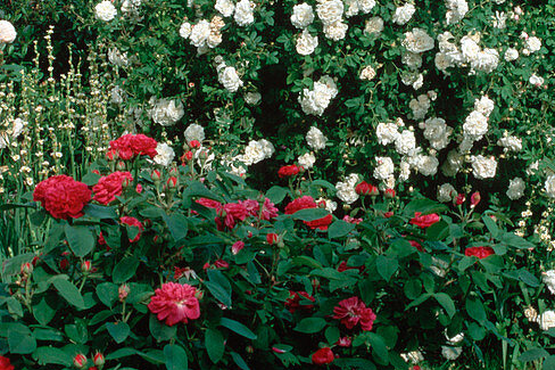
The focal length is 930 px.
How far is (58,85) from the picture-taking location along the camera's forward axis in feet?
17.4

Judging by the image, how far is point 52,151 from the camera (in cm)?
456

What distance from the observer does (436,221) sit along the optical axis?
93.6 inches

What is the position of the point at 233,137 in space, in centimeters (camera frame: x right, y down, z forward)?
(-19, -21, 423)

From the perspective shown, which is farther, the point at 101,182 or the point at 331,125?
the point at 331,125

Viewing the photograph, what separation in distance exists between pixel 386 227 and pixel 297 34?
6.40 feet

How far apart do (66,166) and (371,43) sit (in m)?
1.77

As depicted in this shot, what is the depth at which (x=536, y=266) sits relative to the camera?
175 inches

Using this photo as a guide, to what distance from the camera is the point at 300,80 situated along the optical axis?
4.15 meters

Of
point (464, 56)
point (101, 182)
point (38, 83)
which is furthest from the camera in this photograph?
point (38, 83)

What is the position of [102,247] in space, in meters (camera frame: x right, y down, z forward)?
(-0.39, 0.14, 2.21)

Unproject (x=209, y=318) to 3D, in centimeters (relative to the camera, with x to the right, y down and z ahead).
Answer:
(-14, 29, 206)

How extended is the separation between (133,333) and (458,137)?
8.35 ft

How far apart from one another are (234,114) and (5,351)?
2515 mm

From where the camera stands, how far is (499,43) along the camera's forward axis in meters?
4.10

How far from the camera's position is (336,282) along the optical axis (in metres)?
2.18

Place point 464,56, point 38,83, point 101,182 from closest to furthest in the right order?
point 101,182, point 464,56, point 38,83

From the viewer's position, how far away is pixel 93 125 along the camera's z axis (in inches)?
185

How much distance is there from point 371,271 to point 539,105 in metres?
2.47

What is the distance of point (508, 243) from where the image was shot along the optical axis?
2.42 meters

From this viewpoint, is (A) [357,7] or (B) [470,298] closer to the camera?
(B) [470,298]

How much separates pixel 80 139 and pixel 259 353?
308cm
